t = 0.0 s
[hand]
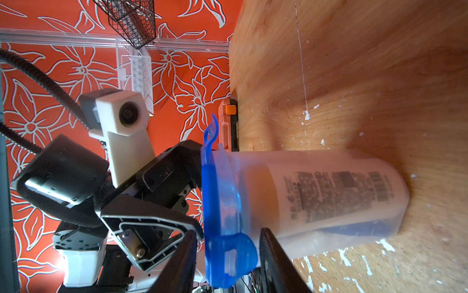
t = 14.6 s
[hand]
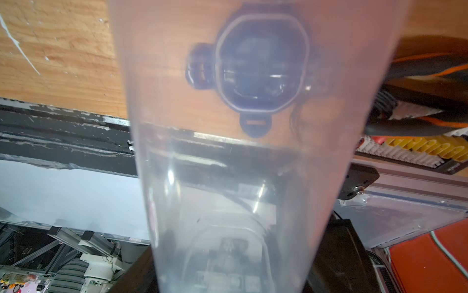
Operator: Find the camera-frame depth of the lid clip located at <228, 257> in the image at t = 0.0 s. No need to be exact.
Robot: 90 mm.
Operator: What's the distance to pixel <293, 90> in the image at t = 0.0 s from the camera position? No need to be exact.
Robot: 263 mm.
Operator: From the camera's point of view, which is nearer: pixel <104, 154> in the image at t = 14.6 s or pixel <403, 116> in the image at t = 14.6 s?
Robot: Pixel <403, 116> in the image at t = 14.6 s.
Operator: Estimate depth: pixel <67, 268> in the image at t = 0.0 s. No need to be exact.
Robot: 300 mm.
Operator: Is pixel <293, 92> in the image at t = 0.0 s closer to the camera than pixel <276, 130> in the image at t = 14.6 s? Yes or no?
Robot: No.
